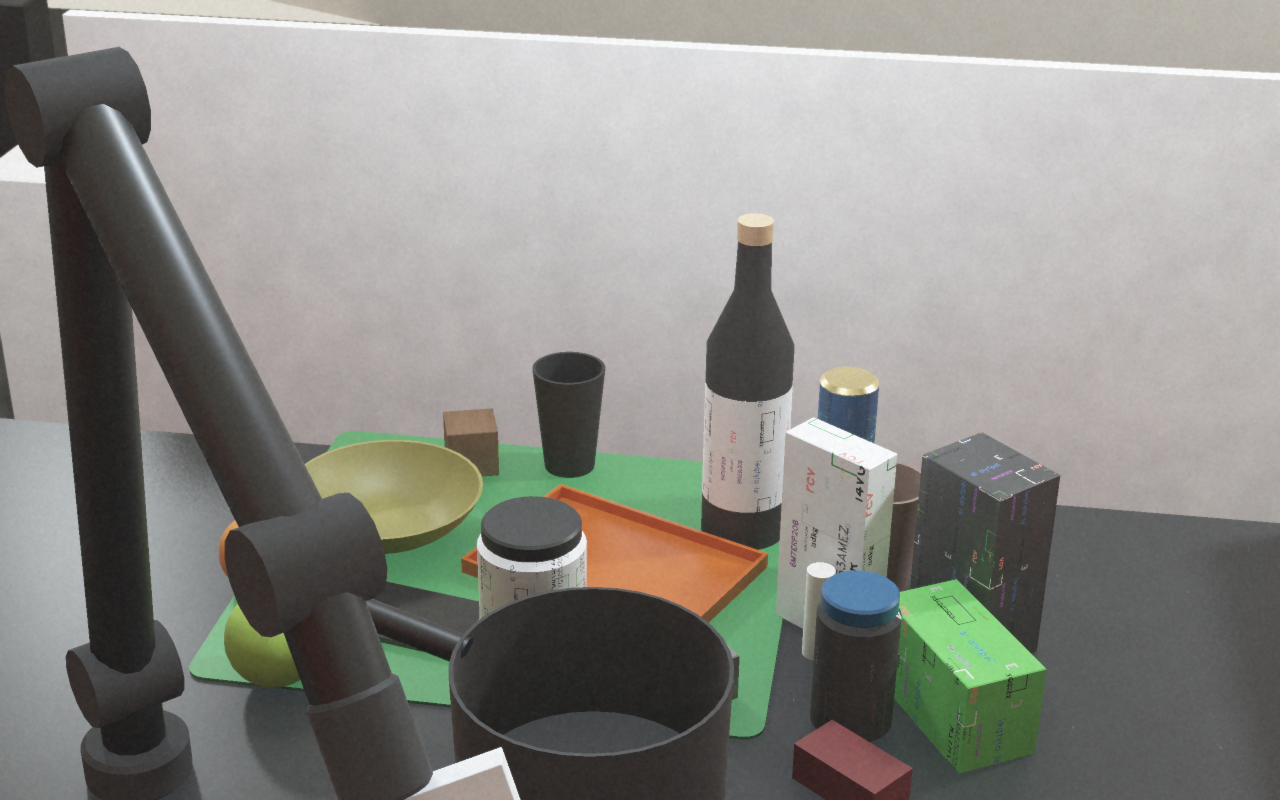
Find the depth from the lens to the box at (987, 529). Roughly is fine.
about 5 feet
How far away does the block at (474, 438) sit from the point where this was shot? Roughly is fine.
about 6 feet
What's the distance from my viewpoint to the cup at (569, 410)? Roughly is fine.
about 6 feet
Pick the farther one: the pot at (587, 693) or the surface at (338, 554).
the pot at (587, 693)
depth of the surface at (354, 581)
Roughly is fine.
about 3 feet
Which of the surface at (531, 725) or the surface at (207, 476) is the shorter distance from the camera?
the surface at (531, 725)
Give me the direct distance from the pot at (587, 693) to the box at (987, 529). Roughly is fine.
about 1 foot
